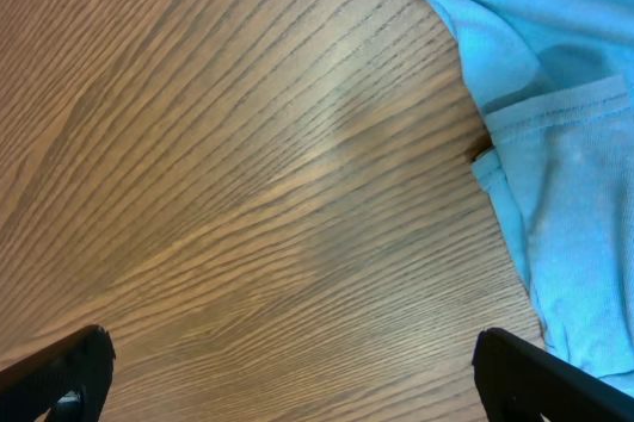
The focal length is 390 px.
[request] Across and up/down, how far is the cloth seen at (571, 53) from where the TCP is pointing?
[reply] Right 12.6 cm / up 6.2 cm
[request] Along the line the hand is pointing, how far ahead of the fingertips does the cloth lie?
[reply] 11.6 cm
